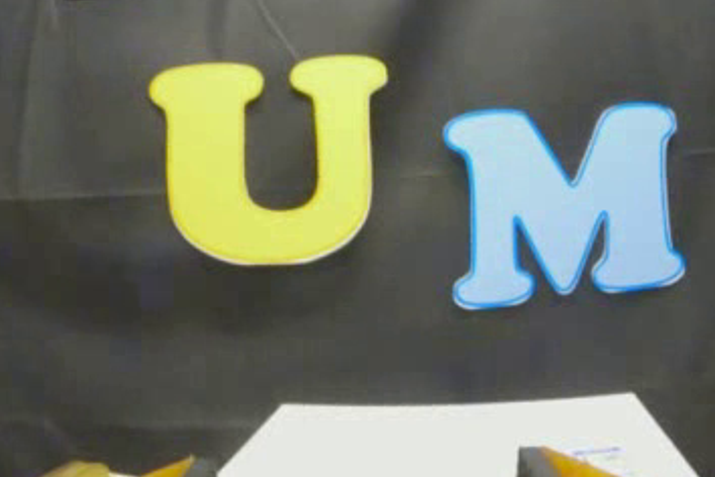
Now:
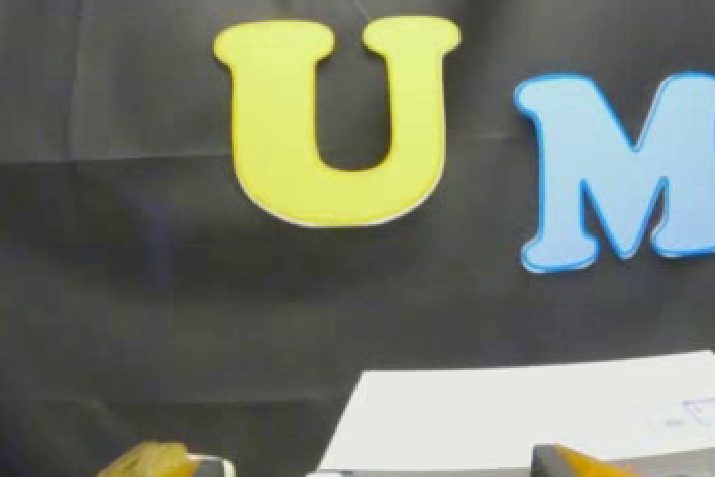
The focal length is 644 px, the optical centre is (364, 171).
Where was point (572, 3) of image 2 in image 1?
[509, 34]
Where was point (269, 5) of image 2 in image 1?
[203, 47]
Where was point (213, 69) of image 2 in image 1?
[149, 112]
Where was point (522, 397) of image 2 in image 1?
[424, 436]
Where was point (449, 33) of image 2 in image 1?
[376, 71]
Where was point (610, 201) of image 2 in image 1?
[546, 237]
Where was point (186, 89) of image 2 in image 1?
[127, 131]
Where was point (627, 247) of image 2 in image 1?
[564, 283]
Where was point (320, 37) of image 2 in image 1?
[249, 79]
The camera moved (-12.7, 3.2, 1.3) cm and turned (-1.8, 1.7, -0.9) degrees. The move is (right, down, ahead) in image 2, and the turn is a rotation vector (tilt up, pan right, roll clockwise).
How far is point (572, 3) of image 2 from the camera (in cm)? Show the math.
Match in image 1: (509, 34)
Lens distortion: too large to triangulate
Depth by eye ≈ 92.3 cm
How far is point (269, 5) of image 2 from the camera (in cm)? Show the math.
Match in image 1: (203, 47)
Lens distortion: too large to triangulate
Depth by eye ≈ 91.7 cm
